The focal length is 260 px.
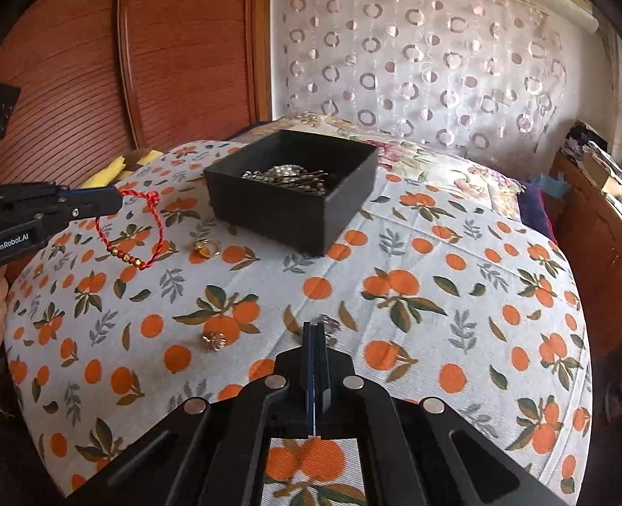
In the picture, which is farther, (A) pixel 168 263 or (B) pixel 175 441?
(A) pixel 168 263

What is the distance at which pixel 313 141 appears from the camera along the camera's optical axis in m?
0.277

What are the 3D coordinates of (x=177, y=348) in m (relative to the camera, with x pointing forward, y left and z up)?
(0.149, 0.091, -0.064)

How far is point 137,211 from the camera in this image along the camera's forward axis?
10.74 inches

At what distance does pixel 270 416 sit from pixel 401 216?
9.20 inches

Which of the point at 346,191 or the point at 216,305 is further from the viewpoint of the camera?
the point at 346,191

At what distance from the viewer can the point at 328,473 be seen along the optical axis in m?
0.097

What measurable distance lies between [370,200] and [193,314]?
0.692 feet

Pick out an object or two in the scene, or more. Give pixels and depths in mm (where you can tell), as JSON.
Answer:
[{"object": "red cord bracelet", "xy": [127, 233]}, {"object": "gold ring", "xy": [207, 247]}, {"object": "orange-print sheet", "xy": [397, 287], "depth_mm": 187}]

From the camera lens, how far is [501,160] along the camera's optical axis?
1.506 meters

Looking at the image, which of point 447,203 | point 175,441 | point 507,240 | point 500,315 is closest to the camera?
point 175,441

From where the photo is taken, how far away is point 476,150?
1.590m

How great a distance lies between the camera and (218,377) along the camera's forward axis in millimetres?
137

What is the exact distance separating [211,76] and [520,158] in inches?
84.02

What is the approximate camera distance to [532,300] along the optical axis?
0.171 m

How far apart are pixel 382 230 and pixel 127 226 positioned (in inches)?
11.35

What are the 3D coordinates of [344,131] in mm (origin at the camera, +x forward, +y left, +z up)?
(1255, -177, 651)

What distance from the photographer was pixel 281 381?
72 millimetres
